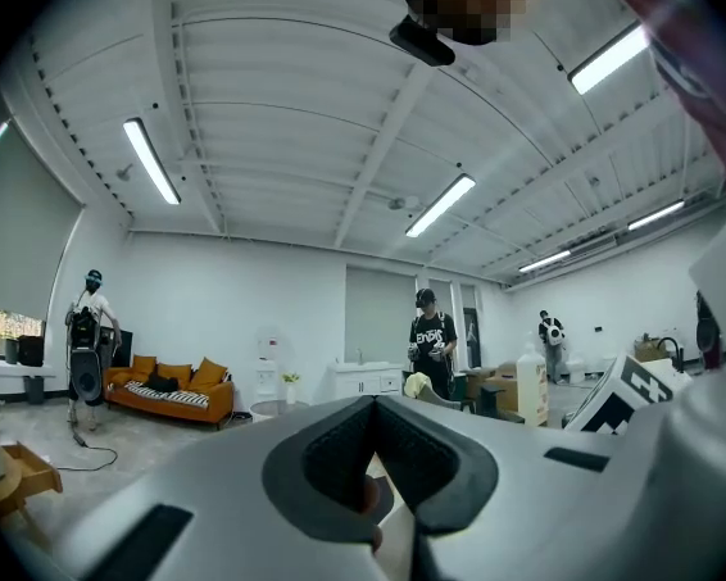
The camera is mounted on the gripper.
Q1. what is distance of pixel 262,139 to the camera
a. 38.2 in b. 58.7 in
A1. b

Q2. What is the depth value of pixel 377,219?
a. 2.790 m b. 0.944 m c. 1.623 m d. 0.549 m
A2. a

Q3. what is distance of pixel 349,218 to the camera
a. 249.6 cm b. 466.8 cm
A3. a

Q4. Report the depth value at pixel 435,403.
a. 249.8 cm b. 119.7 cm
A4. b

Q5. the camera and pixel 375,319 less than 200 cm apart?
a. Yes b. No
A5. b

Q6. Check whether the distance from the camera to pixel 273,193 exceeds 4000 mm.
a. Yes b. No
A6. b

